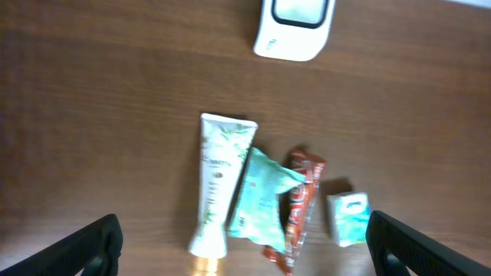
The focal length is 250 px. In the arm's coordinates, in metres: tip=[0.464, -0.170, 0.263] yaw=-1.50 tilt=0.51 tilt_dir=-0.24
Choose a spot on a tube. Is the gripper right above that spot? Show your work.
Tube: at (227, 133)
Where the gripper would land: (215, 169)
Offset right in the picture: about 0.016 m
Offset up in the picture: about 0.048 m
Picture right, in the arm's axes = (cos(yaw), sin(yaw)) = (cos(-1.50), sin(-1.50)) = (0.071, -0.997)
Picture up, in the arm's axes = (-sin(yaw), cos(yaw)) = (0.997, 0.071)
Move = offset right * picture right + offset up * picture up = 0.016 * (0.071, -0.997) + 0.048 * (0.997, 0.071) = (0.049, -0.013) m
New position = tip + move = (0.464, -0.170) + (0.049, -0.013) = (0.513, -0.183) m
Length of the move = sqrt(0.049^2 + (-0.013)^2) = 0.051 m
Lined up (within 0.02 m)? 0.051 >= 0.02, so no
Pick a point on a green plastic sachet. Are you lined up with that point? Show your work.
Green plastic sachet: at (270, 179)
Where the gripper would land: (215, 169)
Offset right in the picture: about 0.072 m
Offset up in the picture: about -0.014 m
Picture right, in the arm's axes = (cos(yaw), sin(yaw)) = (cos(-1.50), sin(-1.50)) = (0.071, -0.997)
Picture up, in the arm's axes = (-sin(yaw), cos(yaw)) = (0.997, 0.071)
Move = offset right * picture right + offset up * picture up = 0.072 * (0.071, -0.997) + (-0.014) * (0.997, 0.071) = (-0.009, -0.073) m
New position = tip + move = (0.464, -0.170) + (-0.009, -0.073) = (0.455, -0.243) m
Length of the move = sqrt((-0.009)^2 + (-0.073)^2) = 0.074 m
Lined up (within 0.02 m)? 0.074 >= 0.02, so no
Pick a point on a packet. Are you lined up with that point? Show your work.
Packet: at (308, 163)
Where the gripper would land: (215, 169)
Offset right in the picture: about 0.133 m
Offset up in the picture: about 0.006 m
Picture right, in the arm's axes = (cos(yaw), sin(yaw)) = (cos(-1.50), sin(-1.50)) = (0.071, -0.997)
Picture up, in the arm's axes = (-sin(yaw), cos(yaw)) = (0.997, 0.071)
Move = offset right * picture right + offset up * picture up = 0.133 * (0.071, -0.997) + 0.006 * (0.997, 0.071) = (0.015, -0.132) m
New position = tip + move = (0.464, -0.170) + (0.015, -0.132) = (0.479, -0.302) m
Length of the move = sqrt(0.015^2 + (-0.132)^2) = 0.133 m
Lined up (within 0.02 m)? 0.133 >= 0.02, so no
